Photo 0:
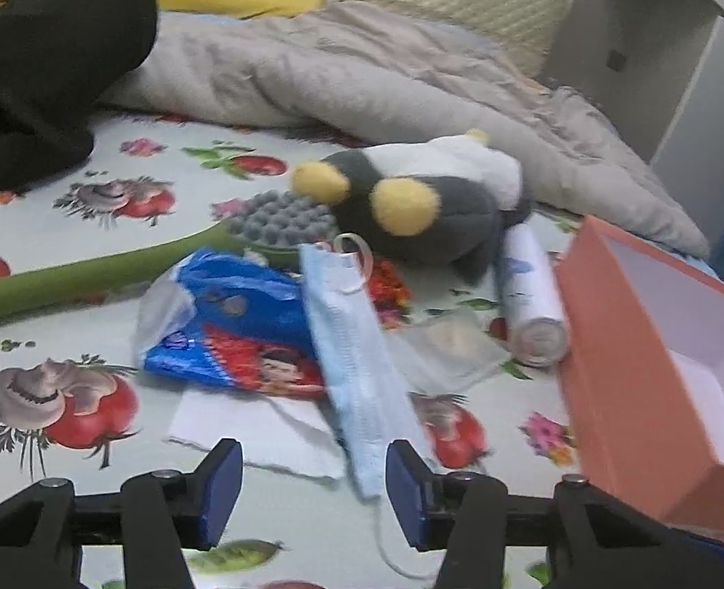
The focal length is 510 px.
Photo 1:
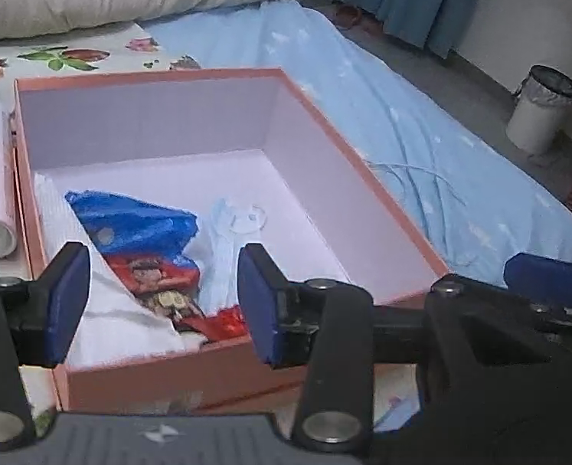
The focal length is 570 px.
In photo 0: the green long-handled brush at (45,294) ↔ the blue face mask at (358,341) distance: 23 centimetres.
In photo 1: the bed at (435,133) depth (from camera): 87 centimetres.
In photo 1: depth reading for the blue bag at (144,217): 50 centimetres.
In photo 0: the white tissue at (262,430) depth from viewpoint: 31 centimetres.
